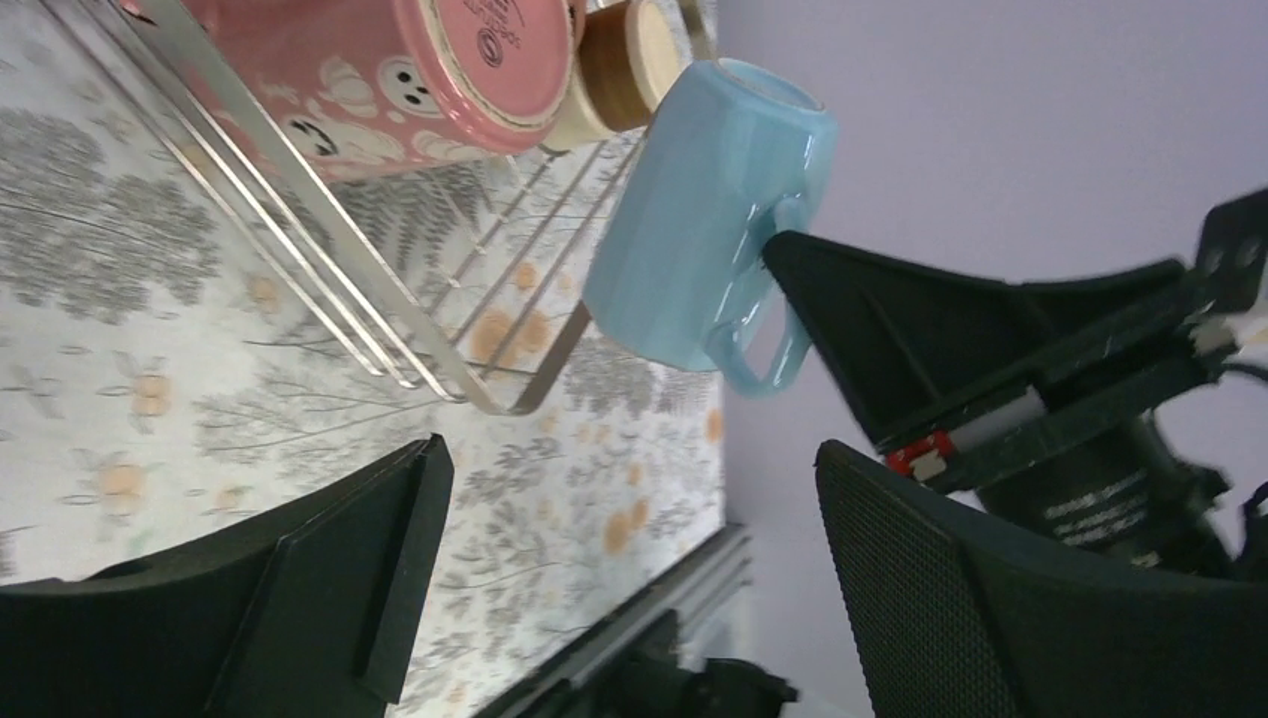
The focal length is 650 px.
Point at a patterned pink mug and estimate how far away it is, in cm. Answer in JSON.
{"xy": [402, 86], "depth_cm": 19.4}
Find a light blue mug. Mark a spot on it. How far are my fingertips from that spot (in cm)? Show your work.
Where the fingertips would meet: pixel (627, 447), depth ~ 14.9 cm
Light blue mug: pixel (728, 178), depth ~ 23.2 cm
Ahead = object depth - fingertip depth = 23.2 - 14.9 = 8.3 cm
Right of the fingertips ~ 3.5 cm
Down from the fingertips ~ -8.6 cm
Total distance = sqrt(ahead**2 + right**2 + down**2) = sqrt(8.3**2 + 3.5**2 + (-8.6)**2) = 12.5 cm
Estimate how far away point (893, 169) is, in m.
0.70
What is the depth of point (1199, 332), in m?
0.17
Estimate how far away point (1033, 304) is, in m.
0.20
